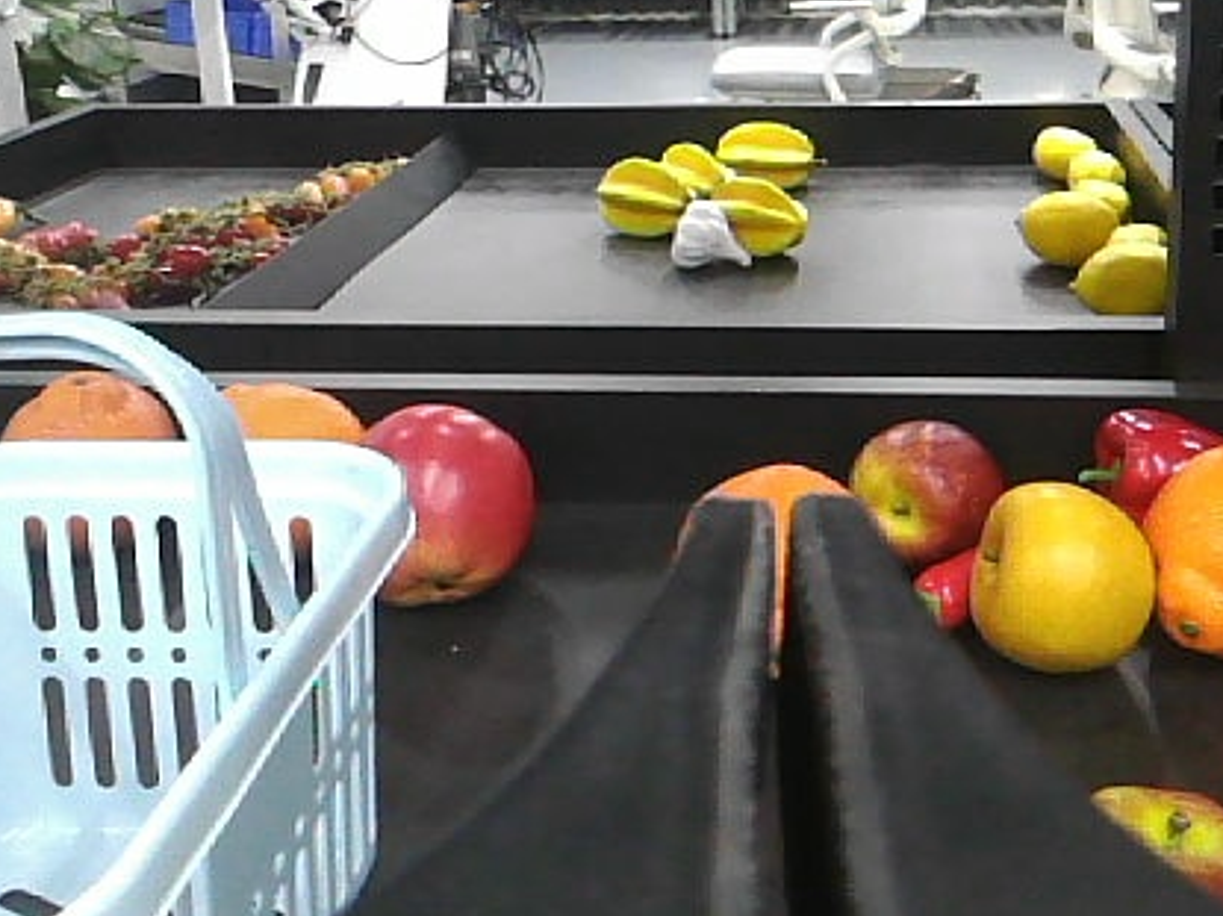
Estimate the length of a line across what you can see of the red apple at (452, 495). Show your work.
Real span ≈ 9.6 cm
Endpoints: (442, 404), (464, 597)
Span in pixels = sqrt((464 - 442)^2 + (597 - 404)^2) = 194 px
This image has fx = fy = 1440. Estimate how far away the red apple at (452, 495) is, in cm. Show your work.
Distance from the camera = focal length * real span / span in pixels = 1440 * 9.6 / 194 = 71.3 cm
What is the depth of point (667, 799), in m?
0.073
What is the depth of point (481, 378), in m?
0.838
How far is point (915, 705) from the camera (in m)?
0.083
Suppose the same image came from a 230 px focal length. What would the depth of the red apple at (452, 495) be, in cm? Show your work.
Distance from the camera = focal length * real span / span in pixels = 230 * 9.6 / 194 = 11.4 cm
